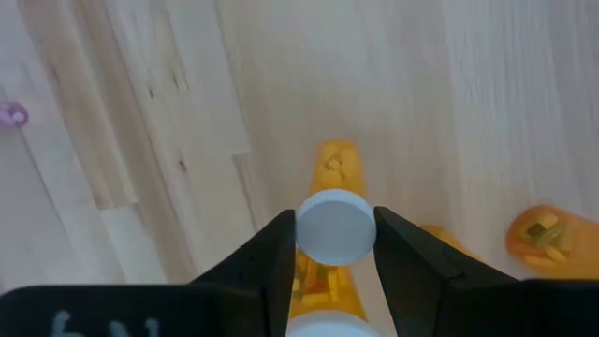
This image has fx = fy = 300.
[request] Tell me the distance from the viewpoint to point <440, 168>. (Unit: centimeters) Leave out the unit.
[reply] 16.3
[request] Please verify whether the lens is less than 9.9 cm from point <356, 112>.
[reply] No
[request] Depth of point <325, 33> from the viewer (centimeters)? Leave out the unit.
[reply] 14.7
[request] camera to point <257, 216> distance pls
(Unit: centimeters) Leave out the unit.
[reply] 32.6
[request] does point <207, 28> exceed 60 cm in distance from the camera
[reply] No
